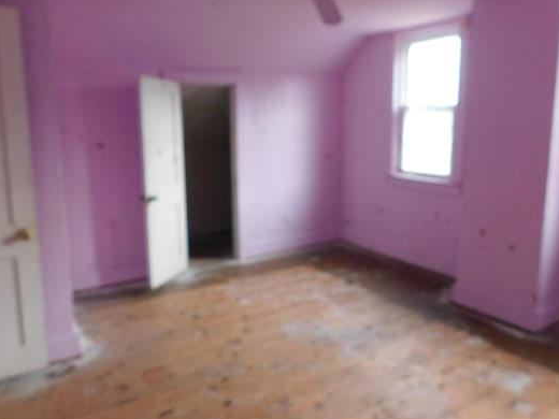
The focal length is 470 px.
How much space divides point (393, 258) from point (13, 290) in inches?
140

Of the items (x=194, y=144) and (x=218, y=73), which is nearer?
(x=218, y=73)

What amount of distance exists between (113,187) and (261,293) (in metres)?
1.63

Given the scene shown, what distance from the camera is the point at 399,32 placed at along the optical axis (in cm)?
459

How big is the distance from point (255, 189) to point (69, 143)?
6.21 feet

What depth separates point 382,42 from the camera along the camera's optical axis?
479 cm

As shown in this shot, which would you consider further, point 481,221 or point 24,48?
point 481,221

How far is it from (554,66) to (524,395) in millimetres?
2050

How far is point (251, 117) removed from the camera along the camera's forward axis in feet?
16.2

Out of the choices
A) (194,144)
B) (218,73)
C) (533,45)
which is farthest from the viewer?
(194,144)

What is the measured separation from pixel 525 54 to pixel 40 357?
3679mm

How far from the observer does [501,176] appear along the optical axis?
11.1 feet

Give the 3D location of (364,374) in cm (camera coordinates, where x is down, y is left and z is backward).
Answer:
(99, -51, -283)

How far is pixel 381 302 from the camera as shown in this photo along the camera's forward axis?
12.7 feet

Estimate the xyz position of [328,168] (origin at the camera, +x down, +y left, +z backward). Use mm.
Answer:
(-491, -581, -5553)

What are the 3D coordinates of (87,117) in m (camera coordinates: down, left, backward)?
(-0.79, 1.64, -4.04)

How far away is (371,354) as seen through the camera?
3.06 metres

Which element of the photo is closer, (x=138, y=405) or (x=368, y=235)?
(x=138, y=405)

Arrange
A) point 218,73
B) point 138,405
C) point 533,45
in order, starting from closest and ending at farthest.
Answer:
point 138,405, point 533,45, point 218,73

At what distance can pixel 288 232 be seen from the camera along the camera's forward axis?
212 inches

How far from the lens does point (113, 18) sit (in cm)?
361

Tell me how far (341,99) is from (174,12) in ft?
7.73

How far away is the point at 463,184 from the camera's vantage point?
12.6 ft
